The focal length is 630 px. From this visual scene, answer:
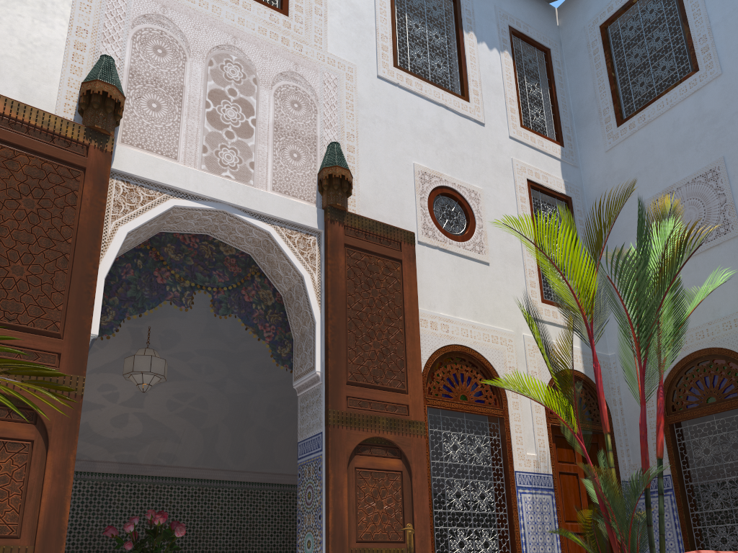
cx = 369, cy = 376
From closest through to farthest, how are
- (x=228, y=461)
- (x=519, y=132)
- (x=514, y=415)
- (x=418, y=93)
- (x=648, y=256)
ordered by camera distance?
1. (x=648, y=256)
2. (x=514, y=415)
3. (x=418, y=93)
4. (x=519, y=132)
5. (x=228, y=461)

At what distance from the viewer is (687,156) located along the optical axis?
4164mm

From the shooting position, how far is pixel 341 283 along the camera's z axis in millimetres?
3278

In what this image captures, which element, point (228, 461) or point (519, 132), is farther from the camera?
point (228, 461)

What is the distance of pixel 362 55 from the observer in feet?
13.0

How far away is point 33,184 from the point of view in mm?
2557

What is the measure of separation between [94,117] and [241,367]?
9.49 ft

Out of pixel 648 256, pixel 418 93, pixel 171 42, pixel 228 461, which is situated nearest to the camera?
pixel 648 256

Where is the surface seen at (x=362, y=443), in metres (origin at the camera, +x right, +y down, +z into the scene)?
(-0.03, 0.33, 3.09)

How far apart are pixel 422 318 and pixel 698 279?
1.82 m

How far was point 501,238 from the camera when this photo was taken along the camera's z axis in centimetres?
419

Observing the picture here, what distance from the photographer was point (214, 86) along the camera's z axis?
3.28 m

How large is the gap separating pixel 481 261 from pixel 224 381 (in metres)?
2.47

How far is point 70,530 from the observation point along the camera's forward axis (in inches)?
174

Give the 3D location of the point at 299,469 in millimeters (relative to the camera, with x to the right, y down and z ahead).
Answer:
(-353, 476, 3204)

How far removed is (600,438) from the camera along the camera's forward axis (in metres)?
4.22

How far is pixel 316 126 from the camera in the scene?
3.58m

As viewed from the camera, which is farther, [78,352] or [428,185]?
[428,185]

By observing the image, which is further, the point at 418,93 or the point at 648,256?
the point at 418,93

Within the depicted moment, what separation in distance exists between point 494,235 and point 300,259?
152 centimetres

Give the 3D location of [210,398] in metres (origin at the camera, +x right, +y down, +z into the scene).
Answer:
(-1.31, 0.19, 5.24)

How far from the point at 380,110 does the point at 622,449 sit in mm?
2708

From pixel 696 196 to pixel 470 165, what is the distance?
1454 mm
